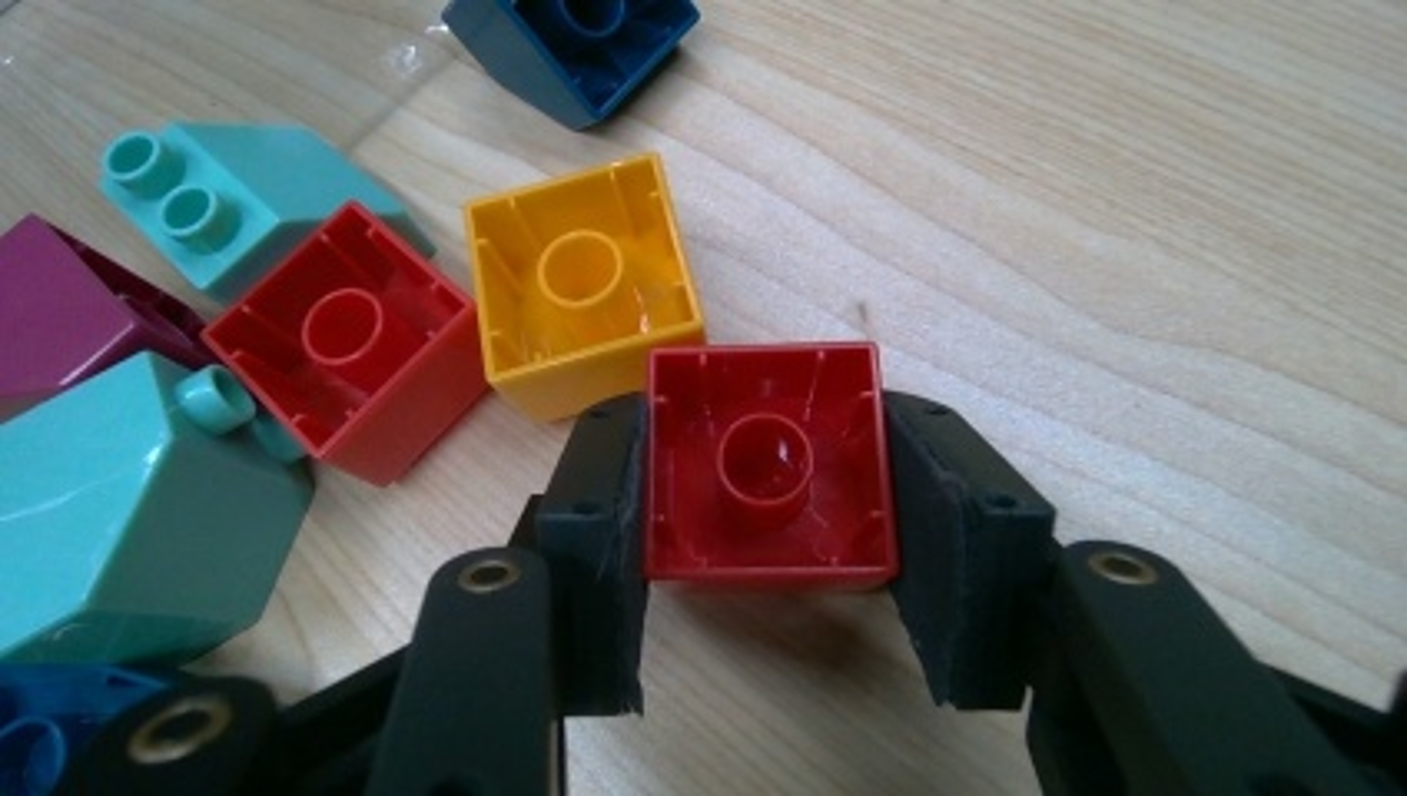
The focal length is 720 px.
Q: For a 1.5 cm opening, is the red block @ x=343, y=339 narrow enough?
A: no
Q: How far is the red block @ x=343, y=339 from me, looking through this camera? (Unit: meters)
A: Somewhere near 0.114 m.
